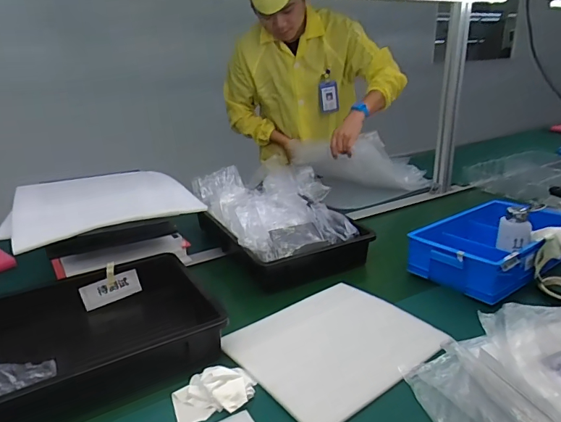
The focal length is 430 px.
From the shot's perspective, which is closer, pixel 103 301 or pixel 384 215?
pixel 103 301

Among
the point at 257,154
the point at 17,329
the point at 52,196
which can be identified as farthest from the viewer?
the point at 257,154

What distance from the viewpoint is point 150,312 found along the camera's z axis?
83.6 centimetres

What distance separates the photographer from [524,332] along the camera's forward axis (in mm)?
539

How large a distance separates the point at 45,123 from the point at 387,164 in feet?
6.90

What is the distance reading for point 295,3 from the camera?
1.29m

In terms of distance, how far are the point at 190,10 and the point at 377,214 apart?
93.7 centimetres

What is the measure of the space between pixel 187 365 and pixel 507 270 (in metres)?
0.58

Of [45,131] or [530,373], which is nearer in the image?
[530,373]

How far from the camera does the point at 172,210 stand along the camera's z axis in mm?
800

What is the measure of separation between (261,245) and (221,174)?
34.1 centimetres

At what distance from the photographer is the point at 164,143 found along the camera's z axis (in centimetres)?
178.4

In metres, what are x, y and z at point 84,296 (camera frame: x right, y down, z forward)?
(-0.363, 0.157, 0.792)

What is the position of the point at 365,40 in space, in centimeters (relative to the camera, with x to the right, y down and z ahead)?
(26.3, -52.8, 135.4)

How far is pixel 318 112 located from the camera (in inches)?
59.51

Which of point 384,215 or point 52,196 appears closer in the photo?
point 52,196

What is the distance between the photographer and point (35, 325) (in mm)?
755

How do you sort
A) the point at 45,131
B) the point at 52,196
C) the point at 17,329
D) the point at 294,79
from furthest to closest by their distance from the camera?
the point at 45,131, the point at 294,79, the point at 52,196, the point at 17,329

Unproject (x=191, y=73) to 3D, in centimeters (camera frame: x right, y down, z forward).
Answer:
(-32.7, -50.4, 159.6)

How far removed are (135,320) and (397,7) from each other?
1.59 m

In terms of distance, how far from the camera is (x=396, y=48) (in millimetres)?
1980

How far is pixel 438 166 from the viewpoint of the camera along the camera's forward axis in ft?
4.34

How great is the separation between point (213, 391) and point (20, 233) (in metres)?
0.43
